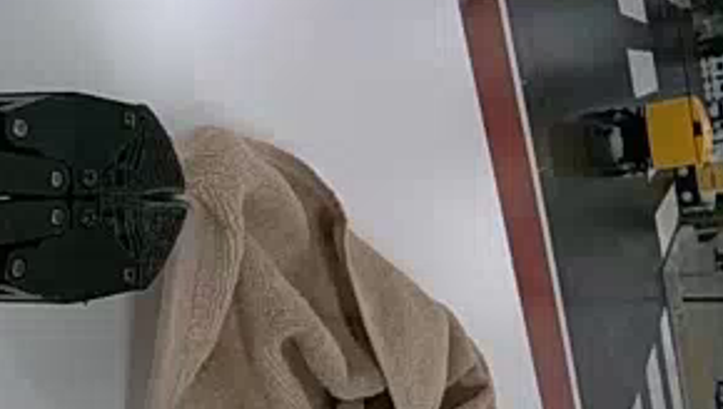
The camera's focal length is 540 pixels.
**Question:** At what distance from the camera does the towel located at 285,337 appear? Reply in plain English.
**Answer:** That's 1.0 ft.

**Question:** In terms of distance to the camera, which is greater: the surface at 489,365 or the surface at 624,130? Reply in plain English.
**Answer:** The surface at 624,130 is further away.

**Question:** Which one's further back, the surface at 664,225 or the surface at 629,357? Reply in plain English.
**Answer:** The surface at 664,225 is the farther one.

